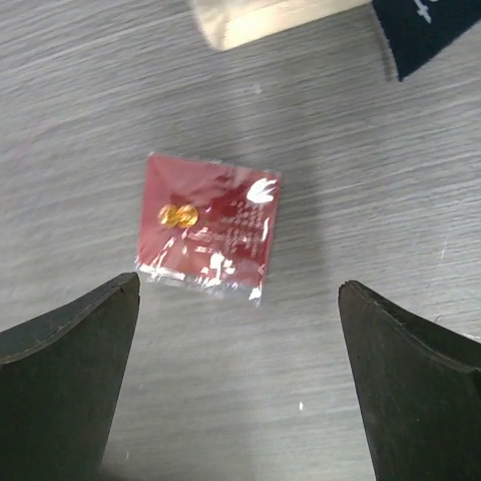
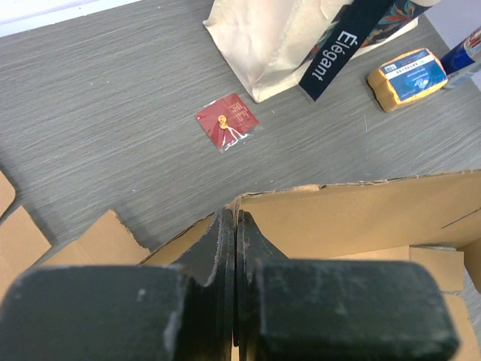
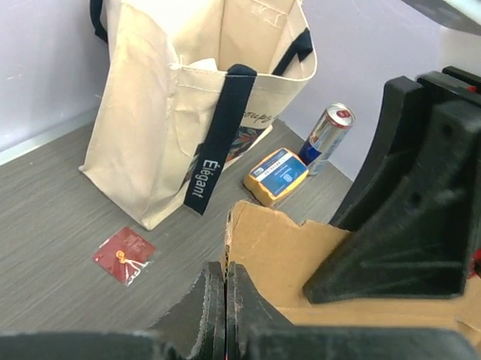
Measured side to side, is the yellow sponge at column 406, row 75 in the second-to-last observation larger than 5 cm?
yes
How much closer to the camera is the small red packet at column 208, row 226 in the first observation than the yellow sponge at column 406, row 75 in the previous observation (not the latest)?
23.4 cm
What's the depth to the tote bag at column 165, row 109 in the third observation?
40.7 cm
